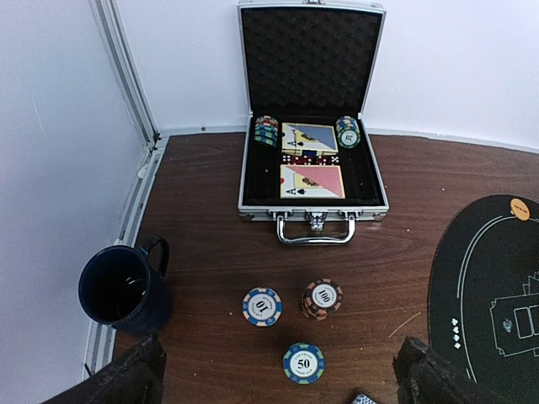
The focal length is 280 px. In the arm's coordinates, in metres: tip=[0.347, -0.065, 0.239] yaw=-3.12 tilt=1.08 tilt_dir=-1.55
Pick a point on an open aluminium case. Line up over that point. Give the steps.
Open aluminium case: at (261, 181)
Going straight down, the gripper lands at: (279, 383)
Offset right in the picture ≈ -0.026 m
Offset up in the picture ≈ 0.268 m
Picture right, in the arm's axes = (cos(yaw), sin(yaw)) = (cos(-3.12), sin(-3.12)) = (-1.000, -0.022)
Picture up, in the arm's axes = (-sin(yaw), cos(yaw)) = (0.022, -1.000)
Move = offset right × picture right + offset up × picture up = -0.026 × (-1.000, -0.022) + 0.268 × (0.022, -1.000) = (0.032, -0.267) m
Target = tip + move = (0.347, -0.065) + (0.032, -0.267) = (0.379, -0.332) m
Length of the move = √(0.032² + (-0.267)²) = 0.269 m
Lined up already (within 0.02 m)? 0.269 ≥ 0.02, so no
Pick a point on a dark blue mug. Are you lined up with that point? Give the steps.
Dark blue mug: at (122, 290)
Going straight down, the gripper lands at: (279, 383)
Offset right in the picture ≈ -0.199 m
Offset up in the picture ≈ 0.094 m
Picture right, in the arm's axes = (cos(yaw), sin(yaw)) = (cos(-3.12), sin(-3.12)) = (-1.000, -0.022)
Picture up, in the arm's axes = (-sin(yaw), cos(yaw)) = (0.022, -1.000)
Move = offset right × picture right + offset up × picture up = -0.199 × (-1.000, -0.022) + 0.094 × (0.022, -1.000) = (0.201, -0.090) m
Target = tip + move = (0.347, -0.065) + (0.201, -0.090) = (0.548, -0.155) m
Length of the move = √(0.201² + (-0.090)²) = 0.220 m
Lined up (within 0.02 m)? 0.220 ≥ 0.02, so no
